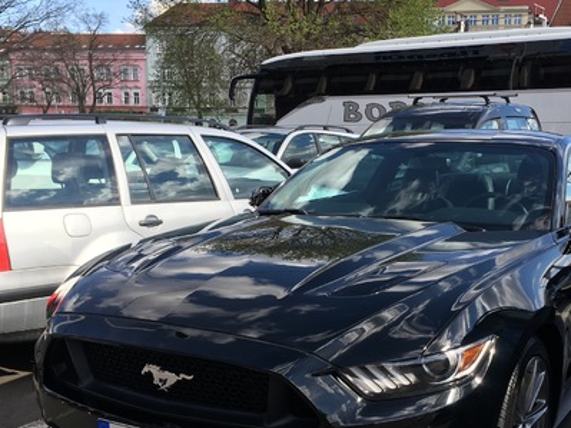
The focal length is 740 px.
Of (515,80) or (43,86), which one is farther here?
(43,86)

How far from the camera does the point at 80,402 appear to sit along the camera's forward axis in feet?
8.80

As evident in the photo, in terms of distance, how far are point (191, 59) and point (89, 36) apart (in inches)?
1312

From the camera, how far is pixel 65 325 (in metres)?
2.80

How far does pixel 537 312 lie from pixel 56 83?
59.8 meters

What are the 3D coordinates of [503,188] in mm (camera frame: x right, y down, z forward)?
(1135, -135, 3835)

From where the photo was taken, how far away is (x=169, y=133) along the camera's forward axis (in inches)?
229

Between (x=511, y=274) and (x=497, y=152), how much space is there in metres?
1.28

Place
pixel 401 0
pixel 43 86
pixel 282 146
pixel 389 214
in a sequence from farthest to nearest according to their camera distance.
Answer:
pixel 43 86 > pixel 401 0 > pixel 282 146 > pixel 389 214

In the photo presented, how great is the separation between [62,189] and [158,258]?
2.00 meters

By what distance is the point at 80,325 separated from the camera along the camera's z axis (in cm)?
275

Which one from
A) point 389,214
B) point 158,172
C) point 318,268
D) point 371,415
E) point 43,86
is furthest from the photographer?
point 43,86

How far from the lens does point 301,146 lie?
39.6ft

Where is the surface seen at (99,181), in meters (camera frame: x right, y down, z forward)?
(-1.28, -0.22, 5.20)

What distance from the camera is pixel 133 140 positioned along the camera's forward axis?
5504 millimetres

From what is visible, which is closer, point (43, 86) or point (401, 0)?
point (401, 0)

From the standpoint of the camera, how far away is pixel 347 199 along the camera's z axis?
4.07 metres

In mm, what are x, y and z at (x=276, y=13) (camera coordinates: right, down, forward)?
(-333, -8223, 31044)

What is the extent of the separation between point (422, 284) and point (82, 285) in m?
1.37

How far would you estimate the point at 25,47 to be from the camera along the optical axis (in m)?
37.6

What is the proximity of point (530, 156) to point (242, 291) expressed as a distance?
2.01 metres

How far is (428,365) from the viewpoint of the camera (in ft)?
7.72

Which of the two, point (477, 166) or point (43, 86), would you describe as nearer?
point (477, 166)
